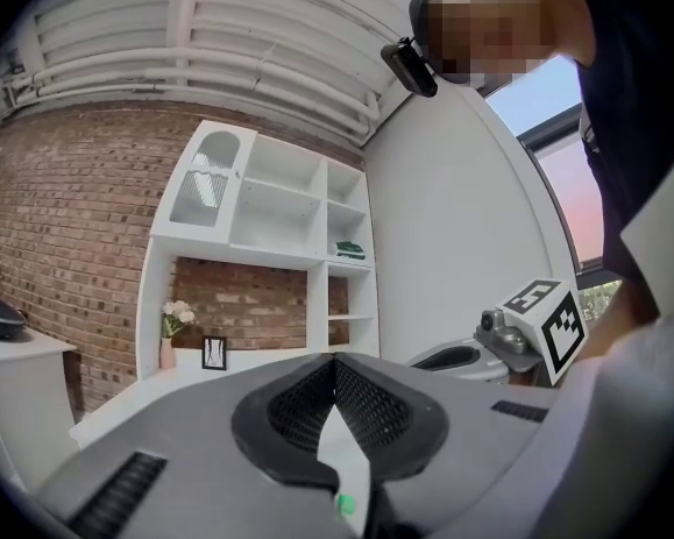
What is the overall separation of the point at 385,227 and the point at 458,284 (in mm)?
715

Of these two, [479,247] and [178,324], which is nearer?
[178,324]

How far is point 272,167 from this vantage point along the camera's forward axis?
99.8 centimetres

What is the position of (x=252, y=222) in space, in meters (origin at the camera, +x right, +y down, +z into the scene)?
(-0.474, -0.258, 0.904)

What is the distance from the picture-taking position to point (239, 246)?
629 millimetres

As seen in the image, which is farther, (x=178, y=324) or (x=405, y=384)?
(x=178, y=324)

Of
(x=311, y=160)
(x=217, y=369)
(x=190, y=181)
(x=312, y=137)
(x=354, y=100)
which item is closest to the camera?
(x=190, y=181)

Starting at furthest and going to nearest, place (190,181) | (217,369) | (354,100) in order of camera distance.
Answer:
(354,100) > (217,369) > (190,181)

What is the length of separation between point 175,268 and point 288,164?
0.89 m

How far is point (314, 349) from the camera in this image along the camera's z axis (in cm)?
80.7

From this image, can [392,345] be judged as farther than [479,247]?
Yes

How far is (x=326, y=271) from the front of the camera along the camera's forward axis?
804 millimetres

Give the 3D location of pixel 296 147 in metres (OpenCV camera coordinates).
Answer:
(-0.234, -0.704, 0.872)

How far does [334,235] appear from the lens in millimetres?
1157

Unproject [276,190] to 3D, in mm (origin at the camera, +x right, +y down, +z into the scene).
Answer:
(-294, -384, 782)

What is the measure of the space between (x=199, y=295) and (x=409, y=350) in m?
1.25

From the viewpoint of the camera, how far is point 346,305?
1.16 m

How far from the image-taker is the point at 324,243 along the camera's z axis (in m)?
0.83

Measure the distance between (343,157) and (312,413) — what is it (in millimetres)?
1883

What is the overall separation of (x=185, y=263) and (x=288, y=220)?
62.4 cm

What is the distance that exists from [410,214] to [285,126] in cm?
135.2

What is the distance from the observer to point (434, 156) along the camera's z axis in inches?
38.92

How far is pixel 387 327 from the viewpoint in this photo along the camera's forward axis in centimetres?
122.2
